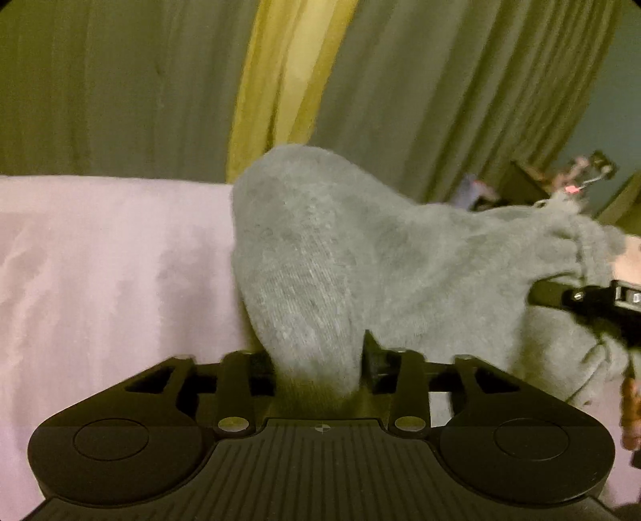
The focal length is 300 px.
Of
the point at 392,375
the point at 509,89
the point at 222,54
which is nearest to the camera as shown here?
the point at 392,375

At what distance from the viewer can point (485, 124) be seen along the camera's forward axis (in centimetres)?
98.5

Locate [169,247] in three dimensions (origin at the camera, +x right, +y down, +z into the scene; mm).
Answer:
(-154, -21, 277)

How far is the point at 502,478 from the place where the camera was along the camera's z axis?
0.039 meters

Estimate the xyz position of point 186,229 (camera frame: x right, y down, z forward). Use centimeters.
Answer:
(-14.6, -4.2, 30.0)

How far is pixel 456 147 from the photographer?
41.51 inches

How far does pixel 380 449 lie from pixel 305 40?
92.7 cm

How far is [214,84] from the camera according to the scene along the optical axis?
0.730 m

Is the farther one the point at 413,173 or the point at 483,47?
the point at 413,173

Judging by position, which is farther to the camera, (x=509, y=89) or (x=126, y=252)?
(x=509, y=89)

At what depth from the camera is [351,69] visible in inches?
30.75

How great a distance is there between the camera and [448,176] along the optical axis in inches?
44.94

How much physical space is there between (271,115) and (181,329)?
31.50 inches

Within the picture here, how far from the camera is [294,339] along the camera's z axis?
0.346 feet

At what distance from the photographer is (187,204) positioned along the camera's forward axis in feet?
1.068

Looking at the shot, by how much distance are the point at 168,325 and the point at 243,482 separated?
0.691 ft

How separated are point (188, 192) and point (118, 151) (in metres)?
0.741

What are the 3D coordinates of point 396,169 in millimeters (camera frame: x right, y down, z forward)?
(288, -383, 1104)

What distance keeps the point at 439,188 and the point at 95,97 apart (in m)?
1.345

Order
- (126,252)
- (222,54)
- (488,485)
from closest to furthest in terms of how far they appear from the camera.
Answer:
(488,485) < (126,252) < (222,54)

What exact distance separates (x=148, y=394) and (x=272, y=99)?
2.991 feet

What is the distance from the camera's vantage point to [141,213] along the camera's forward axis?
0.971ft

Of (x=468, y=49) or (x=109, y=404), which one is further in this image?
(x=468, y=49)
